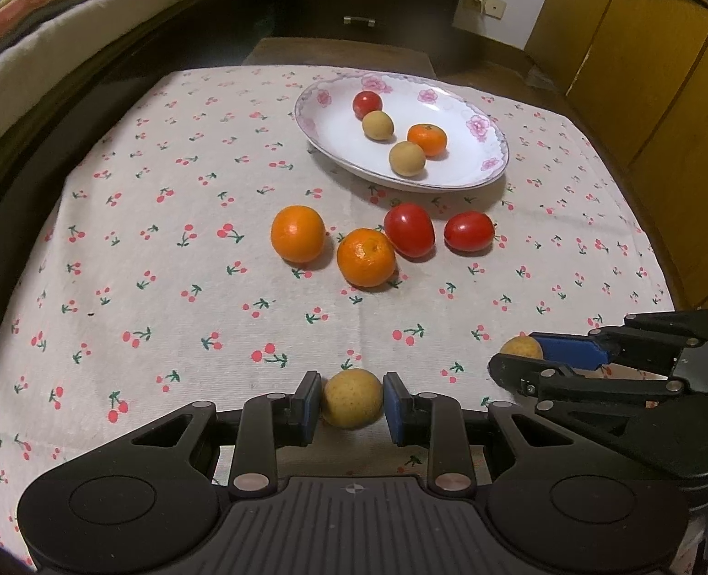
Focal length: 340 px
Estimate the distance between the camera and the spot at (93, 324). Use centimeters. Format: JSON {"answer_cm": 16.5}
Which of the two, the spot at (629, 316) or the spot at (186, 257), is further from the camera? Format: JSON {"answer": "spot at (186, 257)"}
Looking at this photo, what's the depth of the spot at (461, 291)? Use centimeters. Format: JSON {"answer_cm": 22.0}
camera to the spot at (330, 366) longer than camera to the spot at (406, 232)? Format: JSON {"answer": false}
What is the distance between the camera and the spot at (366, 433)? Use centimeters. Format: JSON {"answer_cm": 16.4}
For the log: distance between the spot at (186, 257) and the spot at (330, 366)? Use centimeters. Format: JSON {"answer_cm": 11.6}
